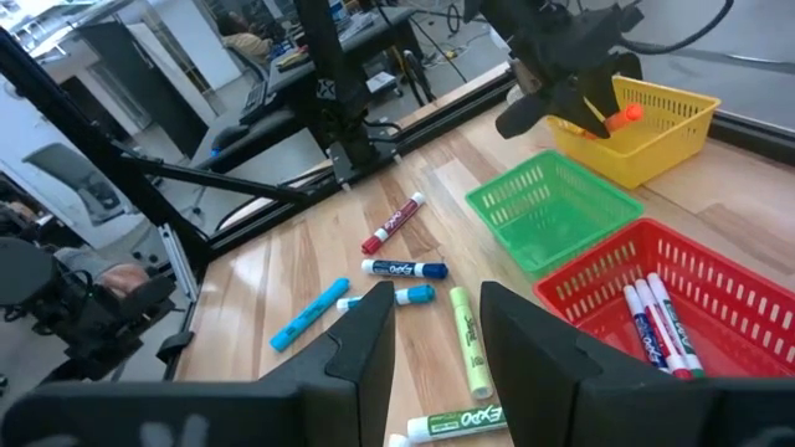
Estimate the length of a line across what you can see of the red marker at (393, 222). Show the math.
Physical size ≈ 12.0 cm
Edge pixels: (364, 252), (421, 195)
Size in pixels = √((421 − 364)² + (252 − 195)²) = 81 px
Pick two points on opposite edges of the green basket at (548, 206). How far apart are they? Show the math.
Physical size ≈ 12.4 cm
Edge pixels: (499, 239), (596, 177)
Size in pixels = √((596 − 499)² + (239 − 177)²) = 115 px
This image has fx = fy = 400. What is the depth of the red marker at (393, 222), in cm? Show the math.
Distance = focal length × physical size / size in pixels = 400 × 12.0 / 81 = 59.3 cm
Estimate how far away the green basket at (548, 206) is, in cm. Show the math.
Distance = focal length × physical size / size in pixels = 400 × 12.4 / 115 = 43.1 cm
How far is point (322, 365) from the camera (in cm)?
6.3
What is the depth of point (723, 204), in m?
0.371
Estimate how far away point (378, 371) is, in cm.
7.4
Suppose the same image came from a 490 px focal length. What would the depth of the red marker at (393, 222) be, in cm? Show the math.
Distance = focal length × physical size / size in pixels = 490 × 12.0 / 81 = 72.6 cm
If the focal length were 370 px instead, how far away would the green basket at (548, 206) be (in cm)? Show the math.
Distance = focal length × physical size / size in pixels = 370 × 12.4 / 115 = 39.9 cm
